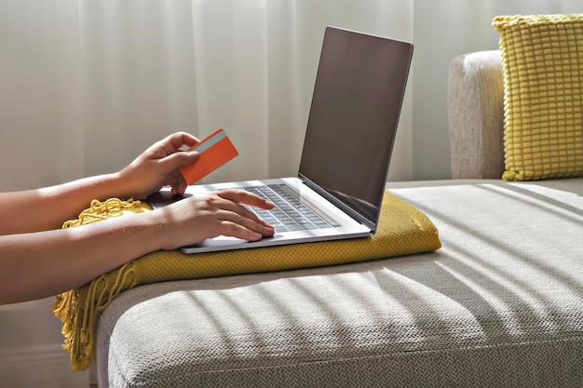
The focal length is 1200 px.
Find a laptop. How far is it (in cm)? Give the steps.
Location: (332, 148)
Endpoints: (269, 245), (401, 42)
Size in the image = sqrt((401 - 269)^2 + (245 - 42)^2) = 242 px
Real size ≈ 32.5 cm
Distance from the camera = focal length * real size / size in the image = 1200 * 32.5 / 242 = 161.2 cm
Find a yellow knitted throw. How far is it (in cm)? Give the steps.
Location: (179, 264)
Endpoints: (56, 301), (433, 225)
Size in the image = sqrt((433 - 56)^2 + (301 - 225)^2) = 385 px
Real size ≈ 47.2 cm
Distance from the camera = focal length * real size / size in the image = 1200 * 47.2 / 385 = 147.1 cm
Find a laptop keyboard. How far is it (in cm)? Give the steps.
Location: (287, 210)
Endpoints: (242, 187), (331, 227)
Size in the image = sqrt((331 - 242)^2 + (227 - 187)^2) = 98 px
Real size ≈ 13.0 cm
Distance from the camera = focal length * real size / size in the image = 1200 * 13.0 / 98 = 159.2 cm
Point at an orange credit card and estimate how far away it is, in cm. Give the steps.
Location: (210, 156)
Endpoints: (185, 180), (228, 138)
Size in the image = sqrt((228 - 185)^2 + (180 - 138)^2) = 60 px
Real size ≈ 8.3 cm
Distance from the camera = focal length * real size / size in the image = 1200 * 8.3 / 60 = 166.0 cm
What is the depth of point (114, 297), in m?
1.43
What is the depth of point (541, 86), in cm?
195.9
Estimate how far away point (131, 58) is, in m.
2.14
